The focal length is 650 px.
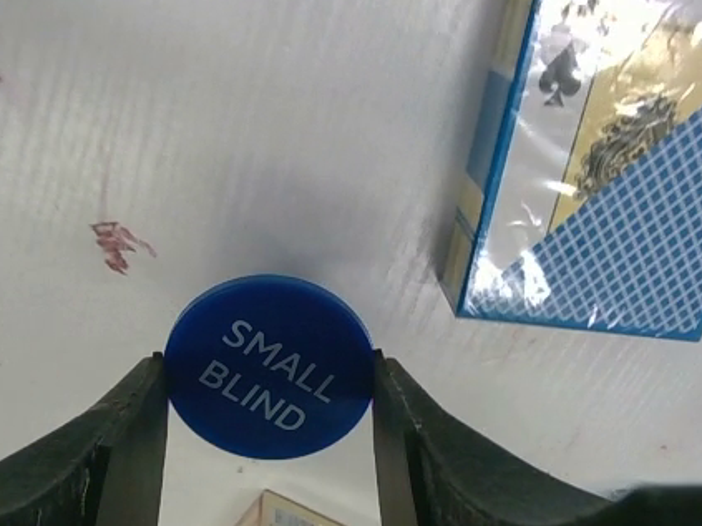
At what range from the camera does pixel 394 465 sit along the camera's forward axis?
0.349 ft

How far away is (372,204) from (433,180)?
1.7 cm

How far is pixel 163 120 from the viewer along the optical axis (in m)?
0.161

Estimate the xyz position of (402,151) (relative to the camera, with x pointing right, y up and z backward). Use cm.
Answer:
(1.3, 2.8, -16.8)

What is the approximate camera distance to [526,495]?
2.87 inches

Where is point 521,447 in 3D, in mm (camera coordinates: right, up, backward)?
(54, -59, -210)

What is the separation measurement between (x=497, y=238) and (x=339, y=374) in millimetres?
49

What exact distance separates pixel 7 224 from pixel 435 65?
0.389ft

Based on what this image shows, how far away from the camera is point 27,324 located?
0.181 m

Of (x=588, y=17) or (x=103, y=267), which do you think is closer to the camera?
(x=588, y=17)

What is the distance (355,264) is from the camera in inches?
7.09

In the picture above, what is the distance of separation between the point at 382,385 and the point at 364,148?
6.6 cm

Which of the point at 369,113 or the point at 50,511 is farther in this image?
the point at 369,113

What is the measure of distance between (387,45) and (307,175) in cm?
3.7

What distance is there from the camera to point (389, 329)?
0.189m

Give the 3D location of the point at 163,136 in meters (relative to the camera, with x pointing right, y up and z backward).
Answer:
(-0.047, 0.032, -0.162)

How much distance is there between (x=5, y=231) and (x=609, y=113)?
15.3 cm

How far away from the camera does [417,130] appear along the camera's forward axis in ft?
0.545

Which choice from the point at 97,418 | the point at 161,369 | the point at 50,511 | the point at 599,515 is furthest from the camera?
the point at 161,369

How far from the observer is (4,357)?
0.185 meters

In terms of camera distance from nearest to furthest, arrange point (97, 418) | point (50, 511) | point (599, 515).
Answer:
point (599, 515)
point (50, 511)
point (97, 418)

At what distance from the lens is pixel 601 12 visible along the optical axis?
0.456 feet

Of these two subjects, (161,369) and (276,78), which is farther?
(276,78)
